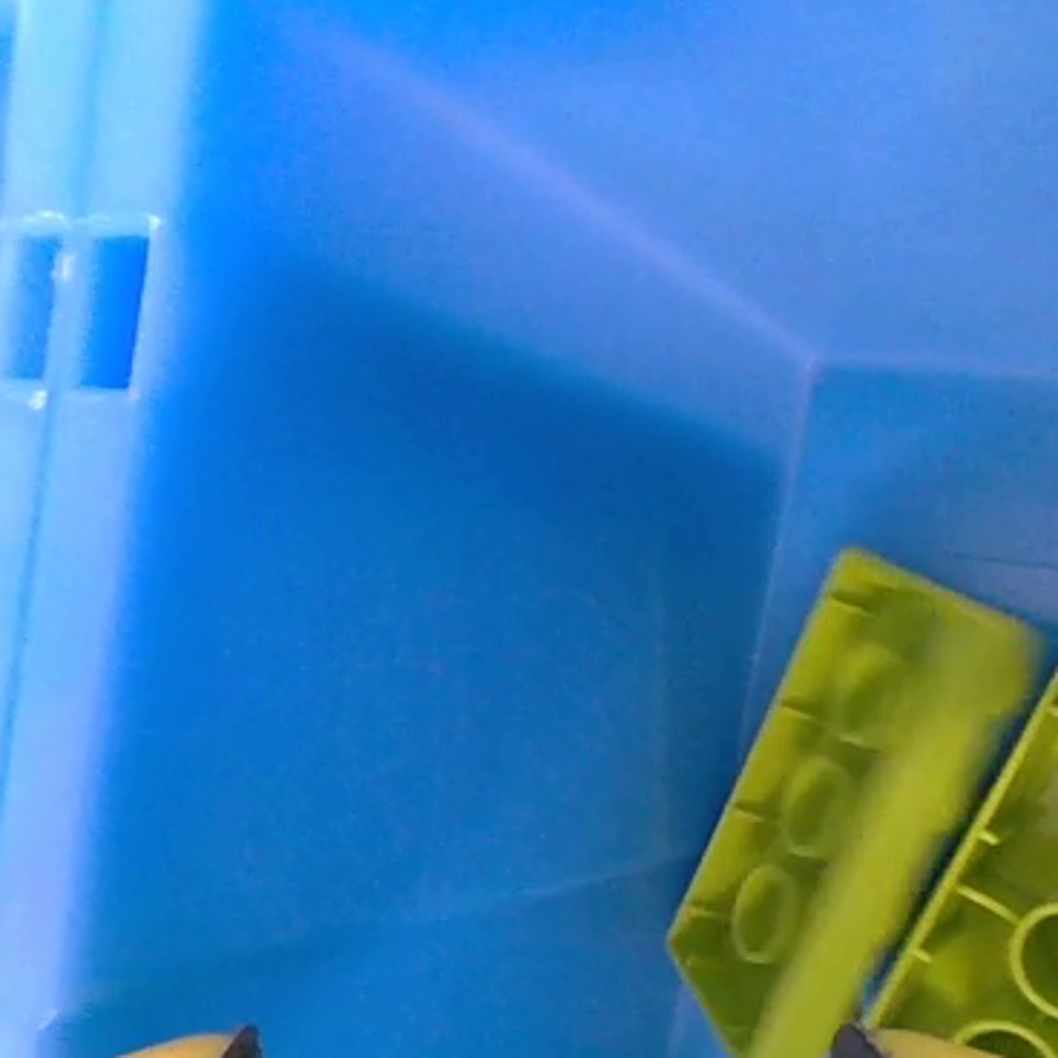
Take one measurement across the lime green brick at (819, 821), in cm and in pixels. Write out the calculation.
Physical span ≈ 2.6 cm
Opposite edges: (736, 783), (929, 871)
Span in pixels = √((929 − 736)² + (871 − 783)²) = 212 px
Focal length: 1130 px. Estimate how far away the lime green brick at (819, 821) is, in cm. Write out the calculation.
Distance from the camera = focal length × physical span ÷ span in pixels = 1130 × 2.6 ÷ 212 = 13.9 cm
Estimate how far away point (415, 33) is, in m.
0.091
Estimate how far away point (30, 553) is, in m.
0.086
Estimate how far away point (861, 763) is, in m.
0.141
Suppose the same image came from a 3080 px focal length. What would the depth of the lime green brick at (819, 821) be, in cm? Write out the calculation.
Distance from the camera = focal length × physical span ÷ span in pixels = 3080 × 2.6 ÷ 212 = 37.8 cm
